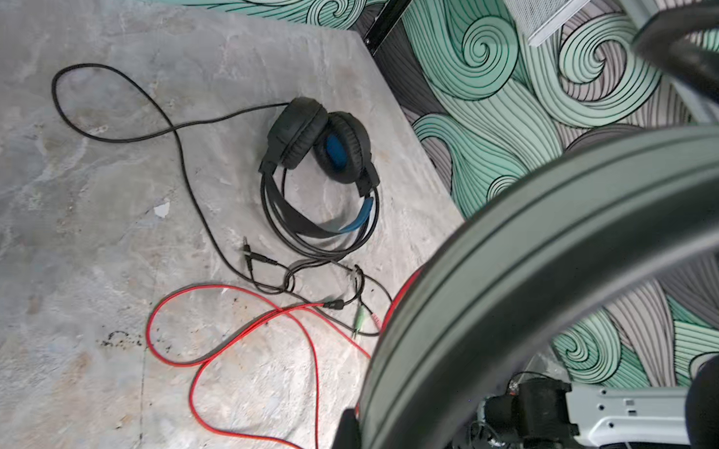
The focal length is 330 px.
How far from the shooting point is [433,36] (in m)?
0.766

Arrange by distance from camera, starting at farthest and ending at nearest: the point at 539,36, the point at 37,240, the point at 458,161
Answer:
the point at 458,161, the point at 539,36, the point at 37,240

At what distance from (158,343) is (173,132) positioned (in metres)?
0.250

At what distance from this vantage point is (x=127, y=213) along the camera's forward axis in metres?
0.366

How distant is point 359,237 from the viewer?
51.7 centimetres

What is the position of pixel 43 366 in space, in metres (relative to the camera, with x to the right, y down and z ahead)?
(-0.270, 0.114, 0.281)

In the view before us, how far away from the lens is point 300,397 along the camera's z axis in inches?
15.25

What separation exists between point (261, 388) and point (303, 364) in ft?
0.185

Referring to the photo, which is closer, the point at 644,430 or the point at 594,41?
the point at 644,430

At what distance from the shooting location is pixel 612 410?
1.268 feet

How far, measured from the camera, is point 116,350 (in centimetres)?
31.2

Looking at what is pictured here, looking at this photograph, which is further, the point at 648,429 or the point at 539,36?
the point at 539,36

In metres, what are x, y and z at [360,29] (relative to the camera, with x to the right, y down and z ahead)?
(0.003, -0.448, 0.827)

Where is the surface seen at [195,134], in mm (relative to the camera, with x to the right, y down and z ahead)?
(-222, -113, 453)

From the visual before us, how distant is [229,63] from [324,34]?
26.9 centimetres

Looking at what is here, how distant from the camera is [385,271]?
1.789 ft

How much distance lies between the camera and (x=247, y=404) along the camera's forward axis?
0.353 meters

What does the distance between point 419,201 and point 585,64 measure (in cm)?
36.9

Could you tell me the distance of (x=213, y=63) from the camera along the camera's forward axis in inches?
20.53

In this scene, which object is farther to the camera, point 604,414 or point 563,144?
point 563,144

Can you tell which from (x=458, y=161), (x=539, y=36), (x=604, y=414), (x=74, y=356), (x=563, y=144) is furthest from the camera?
(x=458, y=161)

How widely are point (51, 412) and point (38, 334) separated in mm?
63

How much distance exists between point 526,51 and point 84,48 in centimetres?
71.1
